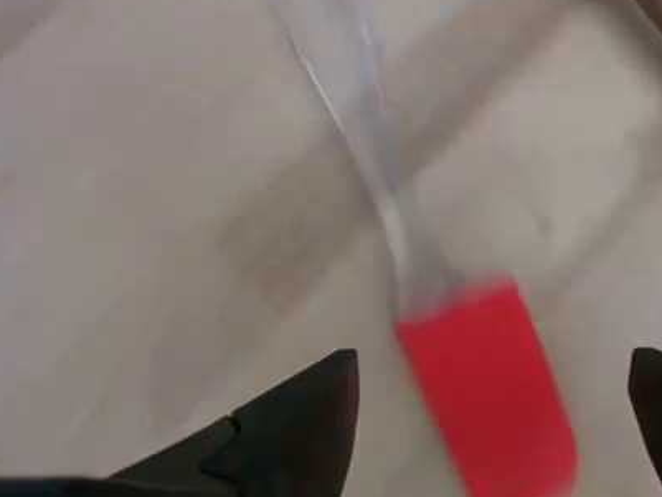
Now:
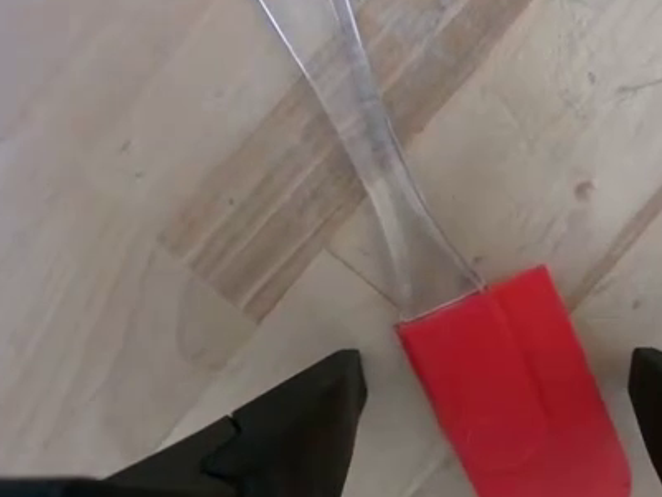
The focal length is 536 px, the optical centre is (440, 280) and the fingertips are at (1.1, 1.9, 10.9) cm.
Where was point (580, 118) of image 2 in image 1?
[542, 173]
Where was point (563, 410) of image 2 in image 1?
[527, 390]
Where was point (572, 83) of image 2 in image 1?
[536, 147]
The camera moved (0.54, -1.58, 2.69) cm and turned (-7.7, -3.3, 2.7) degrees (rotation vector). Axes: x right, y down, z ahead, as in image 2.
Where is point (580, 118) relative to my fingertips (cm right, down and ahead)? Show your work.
Match in image 1: (542, 173)
Lens distortion: small
Without the rotation = (542, 173) rotated by (7.7, 3.3, -2.7) degrees = (572, 88)
Parallax in y = 88 - 118 = -30 px
Pixels from centre = 88 - 280 = -192 px
Depth = (focal length * move down - pixels from centre * move ahead) / parallax = (536 * (-1.58) - (-192) * 2.69) / (-30) = (-846.88 - (-516.48)) / (-30) = -330.4 / (-30) = 11.0 cm
Right of the camera = (x - centre x) * depth / focal length = (580 - 440) * 11.0 / 536 = 2.9 cm
Down from the camera = (y - centre y) * depth / focal length = (118 - 280) * 11.0 / 536 = -3.3 cm
From the fingertips = (right, down, depth) - fingertips = (2.9, -3.3, 11.0) - (1.1, 1.9, 10.9) = (1.8, -5.2, 0.1) cm
Between the fingers? no
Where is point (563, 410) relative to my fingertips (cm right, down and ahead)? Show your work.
Match in image 1: (527, 390)
Lens distortion: small
Without the rotation = (527, 390) rotated by (7.7, 3.3, -2.7) degrees = (561, 312)
Parallax in y = 312 - 410 = -98 px
Pixels from centre = 312 - 280 = 32 px
Depth = (focal length * move down - pixels from centre * move ahead) / parallax = (536 * (-1.58) - 32 * 2.69) / (-98) = (-846.88 - 86.08) / (-98) = -932.96 / (-98) = 9.5 cm
Right of the camera = (x - centre x) * depth / focal length = (563 - 440) * 9.5 / 536 = 2.2 cm
Down from the camera = (y - centre y) * depth / focal length = (410 - 280) * 9.5 / 536 = 2.3 cm
From the fingertips = (right, down, depth) - fingertips = (2.2, 2.3, 9.5) - (1.1, 1.9, 10.9) = (1.1, 0.4, -1.4) cm
Between the fingers? yes
